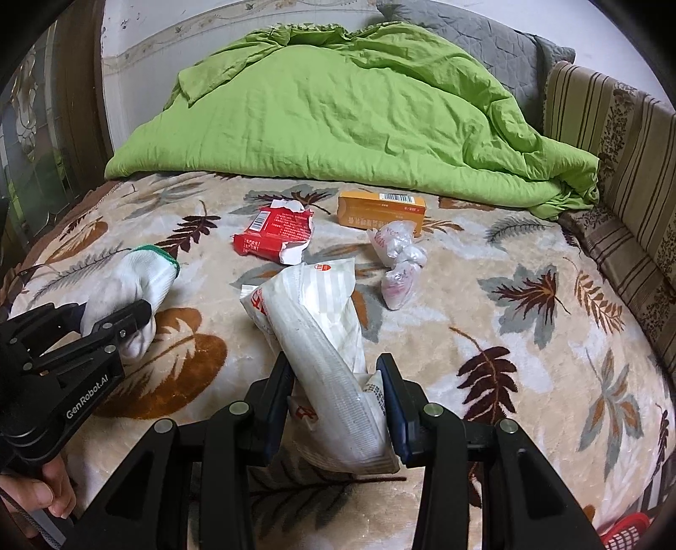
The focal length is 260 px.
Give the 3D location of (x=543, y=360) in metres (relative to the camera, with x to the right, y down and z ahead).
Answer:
(0.199, 0.064, 0.181)

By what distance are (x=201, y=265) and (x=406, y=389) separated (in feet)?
0.838

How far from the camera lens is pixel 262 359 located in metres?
0.183

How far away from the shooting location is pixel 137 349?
13.8 cm

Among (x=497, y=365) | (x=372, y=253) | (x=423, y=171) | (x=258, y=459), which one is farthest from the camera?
(x=423, y=171)

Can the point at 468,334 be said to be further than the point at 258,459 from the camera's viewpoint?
Yes

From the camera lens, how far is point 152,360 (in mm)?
171

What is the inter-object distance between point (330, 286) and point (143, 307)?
0.133 m

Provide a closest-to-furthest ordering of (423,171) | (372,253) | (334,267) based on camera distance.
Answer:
(334,267), (372,253), (423,171)

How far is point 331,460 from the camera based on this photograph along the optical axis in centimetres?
8.7

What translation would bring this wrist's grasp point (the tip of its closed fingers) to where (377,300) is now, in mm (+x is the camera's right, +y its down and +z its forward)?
(39, -29, 107)

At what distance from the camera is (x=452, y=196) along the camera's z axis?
416 millimetres

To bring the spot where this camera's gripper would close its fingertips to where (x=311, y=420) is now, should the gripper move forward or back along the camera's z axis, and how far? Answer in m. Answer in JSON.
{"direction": "back", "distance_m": 0.039}

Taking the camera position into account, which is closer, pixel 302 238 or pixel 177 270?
pixel 177 270

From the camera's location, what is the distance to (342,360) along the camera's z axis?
0.095 meters

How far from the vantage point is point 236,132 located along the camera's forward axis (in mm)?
425

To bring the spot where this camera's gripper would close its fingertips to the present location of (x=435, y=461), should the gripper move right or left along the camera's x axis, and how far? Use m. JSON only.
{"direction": "right", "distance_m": 0.025}

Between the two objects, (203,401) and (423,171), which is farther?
(423,171)

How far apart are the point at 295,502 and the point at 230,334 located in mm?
137

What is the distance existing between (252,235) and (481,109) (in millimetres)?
615

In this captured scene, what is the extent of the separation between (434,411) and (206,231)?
1.092ft

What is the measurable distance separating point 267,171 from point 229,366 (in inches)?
15.31

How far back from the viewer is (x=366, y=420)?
0.082 m

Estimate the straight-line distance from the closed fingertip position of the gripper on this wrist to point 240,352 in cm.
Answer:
9.4

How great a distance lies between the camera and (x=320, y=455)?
0.300 ft

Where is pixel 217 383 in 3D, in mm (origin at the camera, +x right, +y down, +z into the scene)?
(-83, 65, 165)

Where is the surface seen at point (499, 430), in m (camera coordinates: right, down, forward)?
(0.052, 0.043, 0.060)
